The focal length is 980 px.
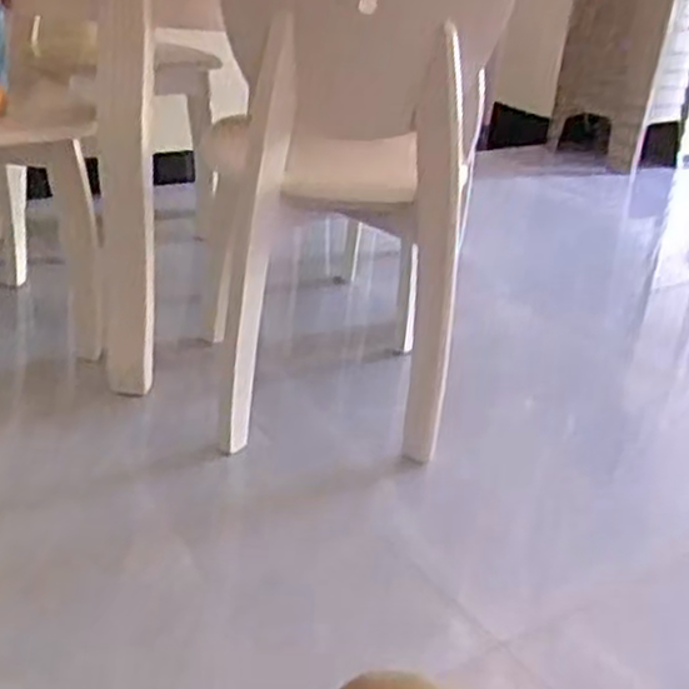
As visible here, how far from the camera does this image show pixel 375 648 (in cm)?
122.9

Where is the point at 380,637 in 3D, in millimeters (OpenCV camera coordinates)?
(44, 360, 1248)

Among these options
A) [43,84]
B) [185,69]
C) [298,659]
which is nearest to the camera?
[298,659]

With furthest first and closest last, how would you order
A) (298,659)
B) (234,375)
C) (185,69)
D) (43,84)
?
(185,69) > (43,84) > (234,375) > (298,659)

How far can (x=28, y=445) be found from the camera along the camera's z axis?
1.439 meters

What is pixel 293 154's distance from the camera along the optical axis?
141.4 cm

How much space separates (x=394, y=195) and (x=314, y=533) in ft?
1.676

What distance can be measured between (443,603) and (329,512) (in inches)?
8.91

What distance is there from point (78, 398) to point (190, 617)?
0.550 metres

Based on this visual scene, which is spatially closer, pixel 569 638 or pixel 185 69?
pixel 569 638

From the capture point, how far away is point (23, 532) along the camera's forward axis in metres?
1.260

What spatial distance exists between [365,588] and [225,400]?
0.514 metres

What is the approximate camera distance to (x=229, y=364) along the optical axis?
6.126ft

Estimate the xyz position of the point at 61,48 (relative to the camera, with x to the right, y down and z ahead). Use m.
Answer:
(-0.581, -0.610, 1.960)

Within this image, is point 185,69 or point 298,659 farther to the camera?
point 185,69

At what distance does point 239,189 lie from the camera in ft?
5.179

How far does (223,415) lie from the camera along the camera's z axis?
166.1 centimetres

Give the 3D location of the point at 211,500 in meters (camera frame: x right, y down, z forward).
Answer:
(-0.192, 0.226, 1.434)

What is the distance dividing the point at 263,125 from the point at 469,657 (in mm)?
805

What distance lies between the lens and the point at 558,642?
4.209ft

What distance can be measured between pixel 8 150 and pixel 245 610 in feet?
2.740

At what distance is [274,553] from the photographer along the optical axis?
53.33 inches

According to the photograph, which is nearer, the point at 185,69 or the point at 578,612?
the point at 578,612
